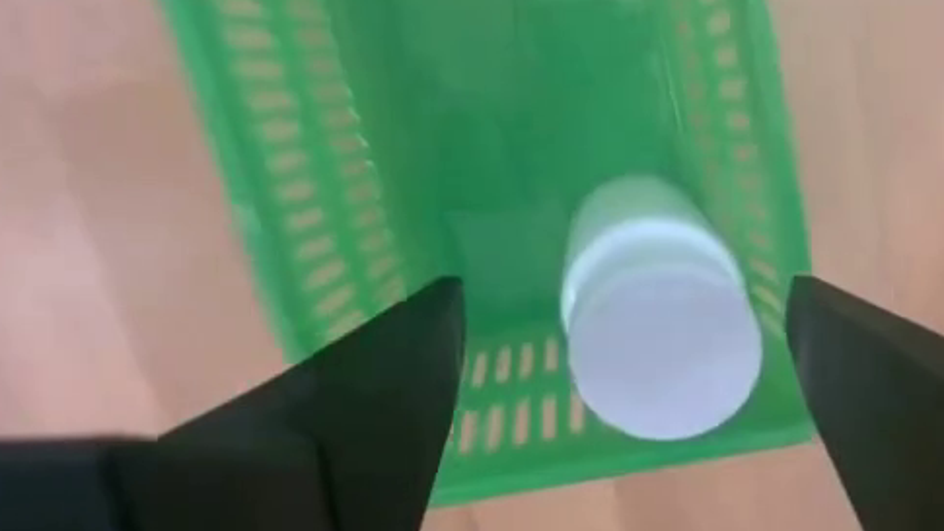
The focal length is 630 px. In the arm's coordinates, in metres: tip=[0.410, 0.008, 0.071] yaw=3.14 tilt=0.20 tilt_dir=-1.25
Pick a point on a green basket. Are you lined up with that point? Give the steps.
Green basket: pixel (470, 18)
Spot straight below the gripper: (624, 298)
Offset right in the picture ≈ -0.042 m
Offset up in the picture ≈ 0.057 m
Picture right, in the arm's axes = (cos(yaw), sin(yaw)) = (cos(3.14), sin(3.14)) = (-1.000, 0.002)
Picture up, in the arm's axes = (-sin(yaw), cos(yaw)) = (-0.002, -1.000)
Move = offset right × picture right + offset up × picture up = -0.042 × (-1.000, 0.002) + 0.057 × (-0.002, -1.000) = (0.042, -0.057) m
Goal = tip + move = (0.410, 0.008) + (0.042, -0.057) = (0.452, -0.049) m
Distance to move = √(0.042² + (-0.057)²) = 0.071 m
Lined up (within 0.02 m)? 0.071 ≥ 0.02, so no
